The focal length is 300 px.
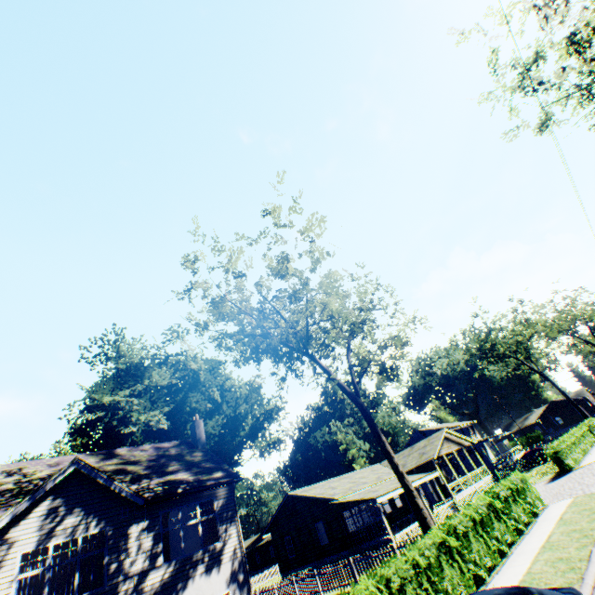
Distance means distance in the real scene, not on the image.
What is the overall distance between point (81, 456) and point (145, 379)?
87.6ft

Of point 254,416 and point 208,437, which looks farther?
point 254,416

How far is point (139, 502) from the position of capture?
13.7m

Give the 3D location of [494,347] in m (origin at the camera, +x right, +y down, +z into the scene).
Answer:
(34.55, 8.74, 52.28)

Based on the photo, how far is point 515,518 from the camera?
13359 mm

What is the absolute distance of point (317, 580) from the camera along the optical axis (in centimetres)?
1912

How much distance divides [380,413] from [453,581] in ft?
206

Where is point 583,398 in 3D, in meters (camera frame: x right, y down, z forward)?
(60.63, 21.39, 63.09)

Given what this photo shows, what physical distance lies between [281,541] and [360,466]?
29765 millimetres

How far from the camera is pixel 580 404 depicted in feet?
220

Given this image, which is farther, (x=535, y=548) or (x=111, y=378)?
(x=111, y=378)

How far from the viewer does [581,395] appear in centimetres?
6775

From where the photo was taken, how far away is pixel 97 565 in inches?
481

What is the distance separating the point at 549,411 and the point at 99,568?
283ft

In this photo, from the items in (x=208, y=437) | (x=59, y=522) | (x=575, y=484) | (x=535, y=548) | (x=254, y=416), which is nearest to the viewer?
(x=535, y=548)

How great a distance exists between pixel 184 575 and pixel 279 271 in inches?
612

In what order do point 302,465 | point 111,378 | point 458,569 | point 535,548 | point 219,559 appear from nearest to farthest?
1. point 458,569
2. point 535,548
3. point 219,559
4. point 111,378
5. point 302,465

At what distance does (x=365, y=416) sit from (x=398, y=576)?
1083 cm

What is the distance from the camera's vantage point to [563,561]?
8.79 m

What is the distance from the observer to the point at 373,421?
1862 centimetres

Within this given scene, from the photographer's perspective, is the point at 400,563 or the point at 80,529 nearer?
the point at 400,563

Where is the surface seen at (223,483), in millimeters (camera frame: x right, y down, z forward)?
(-4080, 10289, 16422)

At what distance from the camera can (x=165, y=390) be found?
46500 millimetres
